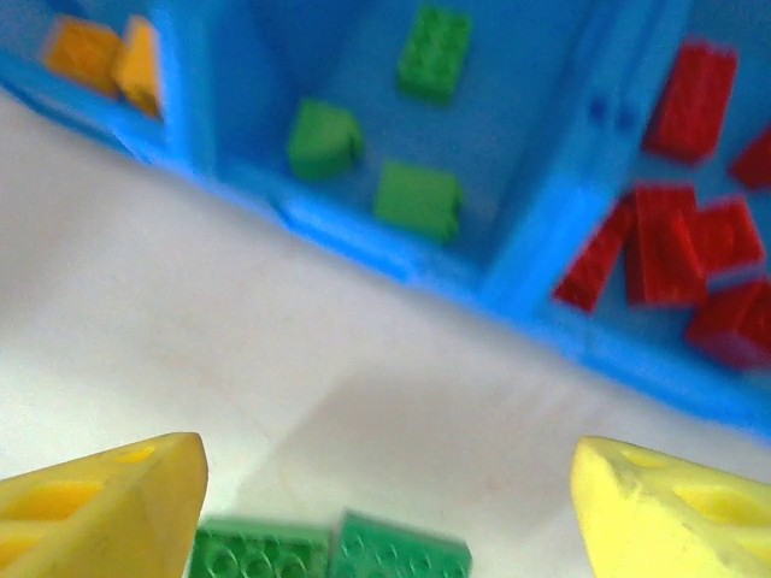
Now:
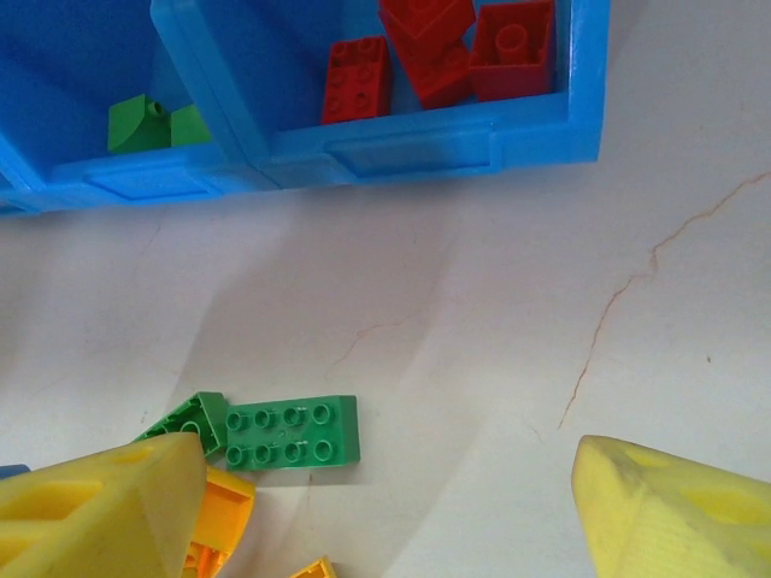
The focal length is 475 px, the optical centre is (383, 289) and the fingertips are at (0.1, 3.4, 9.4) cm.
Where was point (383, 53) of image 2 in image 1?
[627, 233]
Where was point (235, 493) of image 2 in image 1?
out of view
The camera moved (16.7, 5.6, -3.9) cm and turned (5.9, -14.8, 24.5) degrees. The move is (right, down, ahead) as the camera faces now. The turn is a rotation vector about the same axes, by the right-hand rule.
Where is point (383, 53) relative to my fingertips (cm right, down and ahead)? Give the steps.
Same point in image 1: (627, 233)
Lens distortion: small
Corrected for the turn = (627, 233) rotated by (-5.9, 14.8, -24.5) degrees = (753, 136)
Parallax in x = 753 - 383 = 370 px
Pixels from centre = 753 - 383 = 370 px
Depth = (focal length * move right - pixels from centre * move ahead) / parallax = (475 * 16.7 - 370 * (-3.9)) / 370 = (7932.5 - (-1443)) / 370 = 9375.5 / 370 = 25.3 cm
Right of the camera = (x - centre x) * depth / focal length = (383 - 383) * 25.3 / 475 = 0.0 cm
Down from the camera = (y - centre y) * depth / focal length = (53 - 289) * 25.3 / 475 = -12.6 cm
Offset = (right, down, depth) - fingertips = (0.0, -12.6, 25.3) - (0.1, 3.4, 9.4) = (-0.1, -16.0, 15.9) cm
Between the fingers? no
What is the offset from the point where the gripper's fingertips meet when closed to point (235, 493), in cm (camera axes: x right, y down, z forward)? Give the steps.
Same point in image 1: out of view, so can't triangulate
Estimated depth ~ 21.7 cm
Right of the camera = (x - centre x) * depth / focal length = (235 - 383) * 21.7 / 475 = -6.8 cm
Down from the camera = (y - centre y) * depth / focal length = (493 - 289) * 21.7 / 475 = 9.3 cm
Offset = (right, down, depth) - fingertips = (-6.8, 9.3, 21.7) - (0.1, 3.4, 9.4) = (-6.9, 5.9, 12.3) cm
Between the fingers? no
